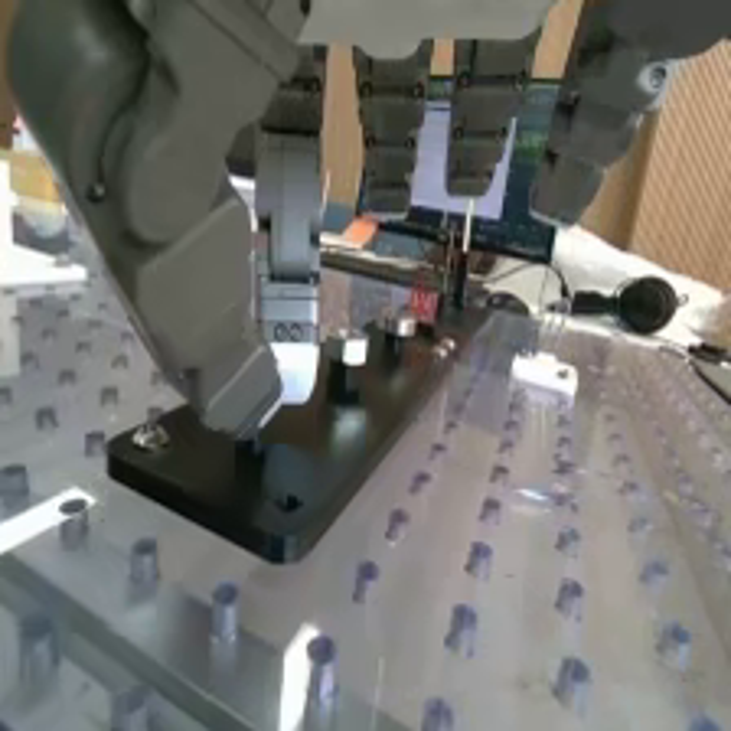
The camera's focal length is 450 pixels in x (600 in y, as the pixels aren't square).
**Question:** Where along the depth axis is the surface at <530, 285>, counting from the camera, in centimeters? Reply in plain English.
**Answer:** The distance from the camera to the surface at <530, 285> is 125.8 cm.

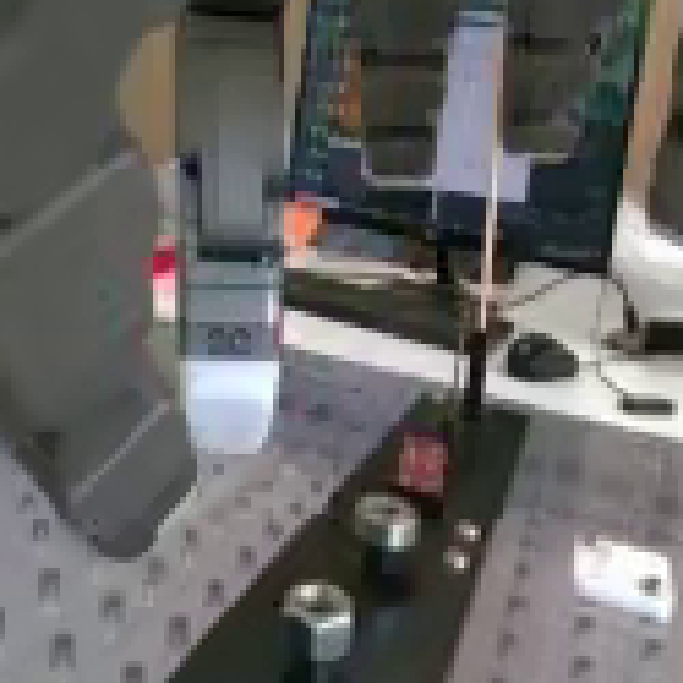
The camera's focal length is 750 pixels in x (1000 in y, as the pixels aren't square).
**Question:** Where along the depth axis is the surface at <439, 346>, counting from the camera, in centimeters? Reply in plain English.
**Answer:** The distance from the camera to the surface at <439, 346> is 98.3 cm.

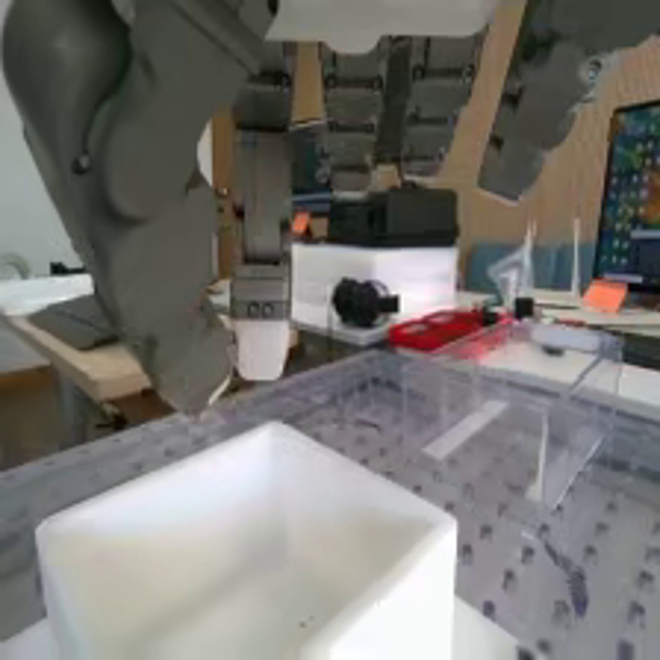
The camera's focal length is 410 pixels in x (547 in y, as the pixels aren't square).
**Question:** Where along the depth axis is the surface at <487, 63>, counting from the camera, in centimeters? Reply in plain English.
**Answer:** The distance from the camera to the surface at <487, 63> is 283.1 cm.

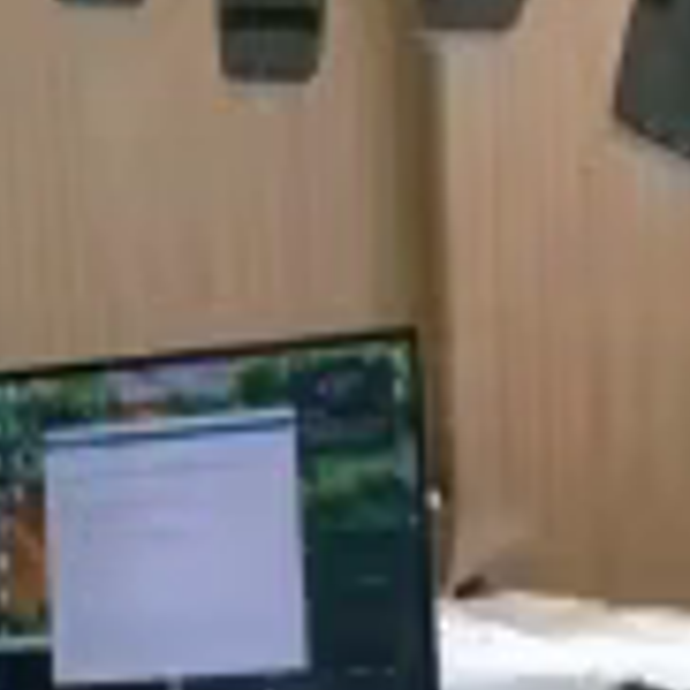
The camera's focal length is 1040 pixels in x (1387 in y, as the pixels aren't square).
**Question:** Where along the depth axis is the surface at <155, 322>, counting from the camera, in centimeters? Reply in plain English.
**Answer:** The distance from the camera to the surface at <155, 322> is 284.4 cm.

